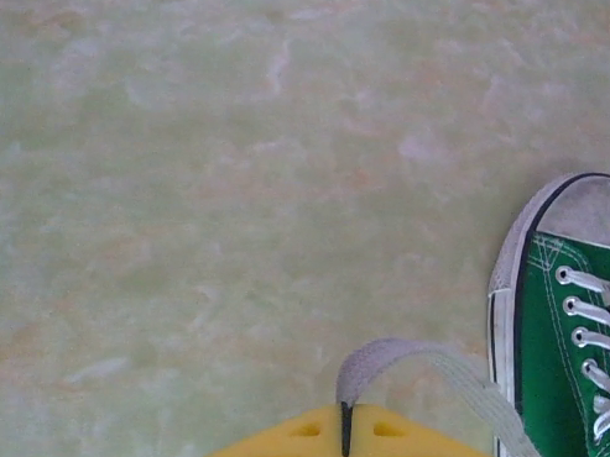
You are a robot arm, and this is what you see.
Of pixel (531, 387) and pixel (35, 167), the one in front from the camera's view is pixel (531, 387).
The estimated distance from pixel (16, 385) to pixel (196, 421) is 9 centimetres.
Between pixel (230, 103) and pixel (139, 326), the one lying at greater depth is pixel (230, 103).
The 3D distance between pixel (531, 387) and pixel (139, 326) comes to 21 centimetres.
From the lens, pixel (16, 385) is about 24 centimetres away.
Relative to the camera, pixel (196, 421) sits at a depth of 24 centimetres.
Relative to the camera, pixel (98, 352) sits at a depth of 25 centimetres.
